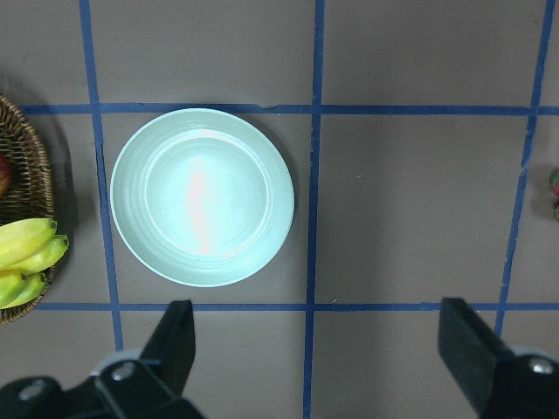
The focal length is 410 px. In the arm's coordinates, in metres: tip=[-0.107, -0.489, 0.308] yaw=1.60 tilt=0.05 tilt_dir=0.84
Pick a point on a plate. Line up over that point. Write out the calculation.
Plate: at (203, 187)
Going straight down, the gripper lands at: (293, 177)
Offset right in the image ≈ -0.101 m
Offset up in the image ≈ -0.008 m
Image right, in the arm's axes = (cos(yaw), sin(yaw)) = (cos(1.60), sin(1.60)) = (-0.029, 1.000)
Image up, in the arm's axes = (-sin(yaw), cos(yaw)) = (-1.000, -0.029)
Move = offset right × image right + offset up × image up = -0.101 × (-0.029, 1.000) + (-0.008) × (-1.000, -0.029) = (0.011, -0.101) m
Goal = tip + move = (-0.107, -0.489) + (0.011, -0.101) = (-0.096, -0.590) m
Distance to move = √(0.011² + (-0.101)²) = 0.102 m
Lined up before the move (within 0.02 m)? 0.102 ≥ 0.02, so no
